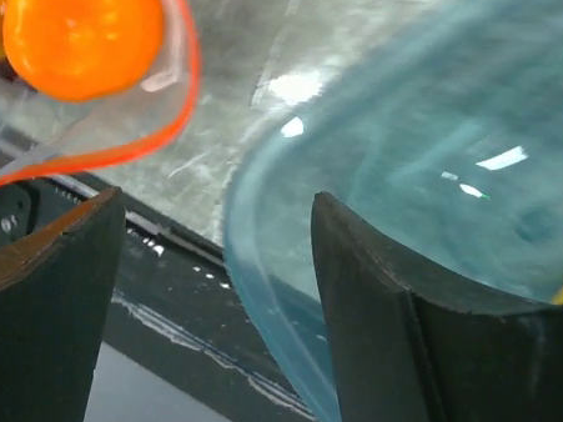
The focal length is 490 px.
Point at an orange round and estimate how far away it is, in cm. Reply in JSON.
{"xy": [85, 13], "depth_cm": 24.5}
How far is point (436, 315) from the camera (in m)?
0.060
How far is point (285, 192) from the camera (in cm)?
32.6
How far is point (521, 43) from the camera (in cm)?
25.1
